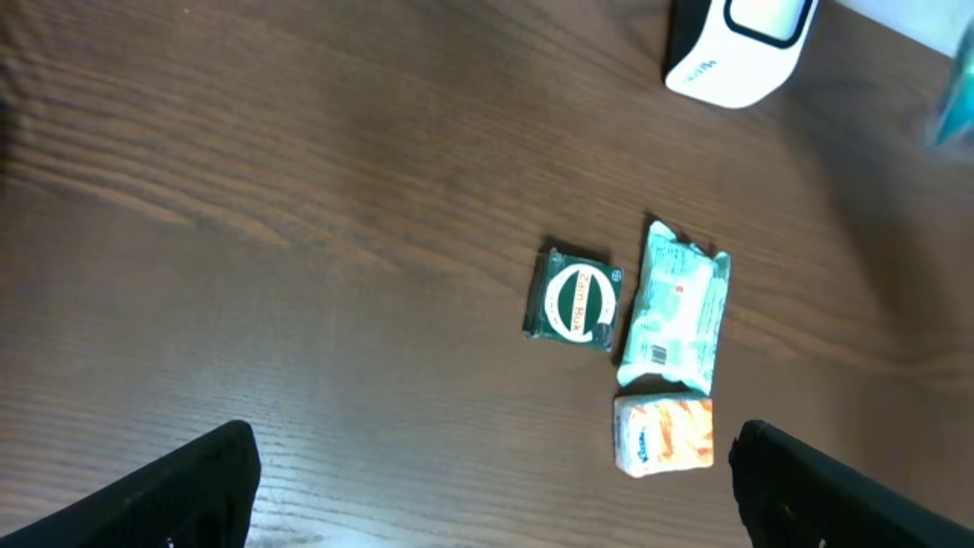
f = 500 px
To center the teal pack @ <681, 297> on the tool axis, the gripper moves 14.4 cm to the right and 10.8 cm down.
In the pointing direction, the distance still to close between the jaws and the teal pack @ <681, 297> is 26.0 cm.
